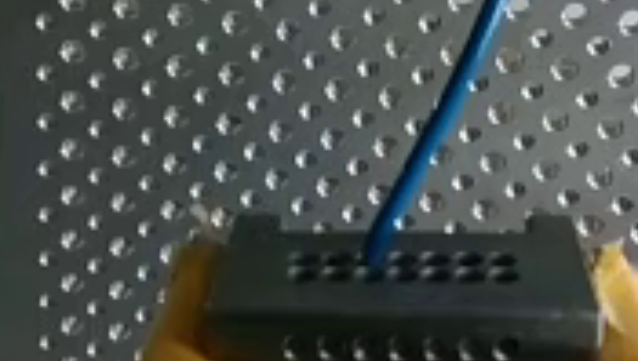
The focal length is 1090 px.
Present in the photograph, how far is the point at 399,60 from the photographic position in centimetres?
39.3

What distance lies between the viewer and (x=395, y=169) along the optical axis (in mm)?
412

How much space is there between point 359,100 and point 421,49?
3.1cm

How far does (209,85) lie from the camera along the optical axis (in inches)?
16.10

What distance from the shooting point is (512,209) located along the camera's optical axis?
412 millimetres

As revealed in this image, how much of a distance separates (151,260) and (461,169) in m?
0.131

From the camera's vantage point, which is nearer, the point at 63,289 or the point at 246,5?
the point at 246,5

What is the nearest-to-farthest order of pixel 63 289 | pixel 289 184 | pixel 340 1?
pixel 340 1
pixel 289 184
pixel 63 289

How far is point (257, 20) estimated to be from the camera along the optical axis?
39.5 cm

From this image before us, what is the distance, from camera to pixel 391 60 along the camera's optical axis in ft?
1.290

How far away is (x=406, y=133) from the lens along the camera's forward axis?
1.328ft

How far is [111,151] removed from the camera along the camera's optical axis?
1.400ft

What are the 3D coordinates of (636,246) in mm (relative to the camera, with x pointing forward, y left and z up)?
(411, -120, -25)

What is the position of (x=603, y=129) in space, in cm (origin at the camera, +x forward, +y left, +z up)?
(39.6, -10.4, 1.9)

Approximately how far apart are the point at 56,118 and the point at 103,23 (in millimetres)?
44

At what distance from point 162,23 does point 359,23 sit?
0.237ft

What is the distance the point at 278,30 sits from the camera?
0.396 m

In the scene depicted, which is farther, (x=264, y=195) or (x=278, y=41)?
(x=264, y=195)

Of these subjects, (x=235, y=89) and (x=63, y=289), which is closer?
(x=235, y=89)

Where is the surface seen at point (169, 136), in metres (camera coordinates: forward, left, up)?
(0.420, 0.057, 0.017)

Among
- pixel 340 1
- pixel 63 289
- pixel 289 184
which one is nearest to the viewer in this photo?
pixel 340 1

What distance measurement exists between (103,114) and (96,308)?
88 mm
